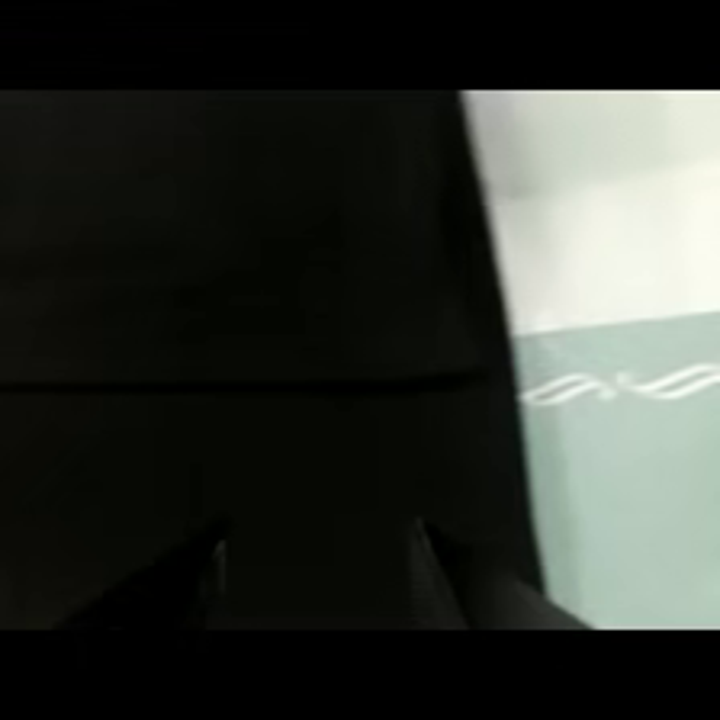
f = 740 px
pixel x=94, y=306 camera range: 326 mm
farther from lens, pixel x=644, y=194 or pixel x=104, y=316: pixel x=104, y=316
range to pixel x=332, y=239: 257 mm
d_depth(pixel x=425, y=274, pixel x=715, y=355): 36 mm
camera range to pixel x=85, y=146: 302 mm
